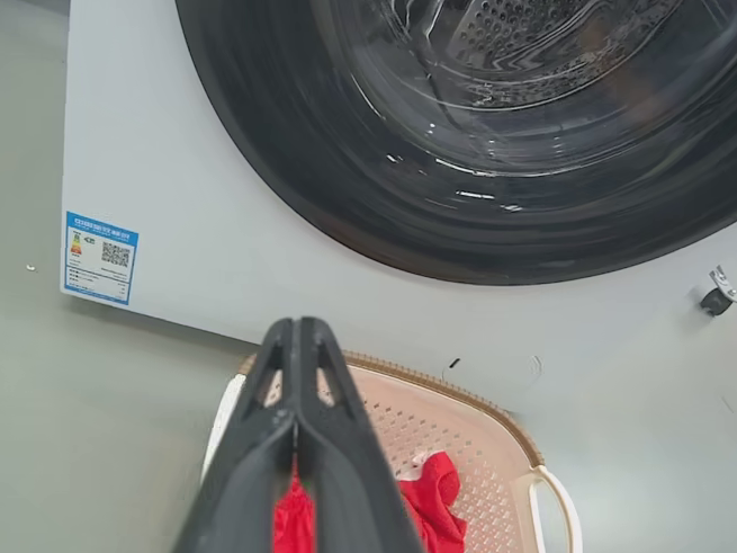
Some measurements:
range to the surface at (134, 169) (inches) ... 18.5
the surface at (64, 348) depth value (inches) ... 21.4
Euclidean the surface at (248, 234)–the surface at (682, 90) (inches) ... 14.8
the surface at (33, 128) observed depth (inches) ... 30.0
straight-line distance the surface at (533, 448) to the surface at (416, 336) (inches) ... 6.6
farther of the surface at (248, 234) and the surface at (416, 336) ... surface at (416, 336)
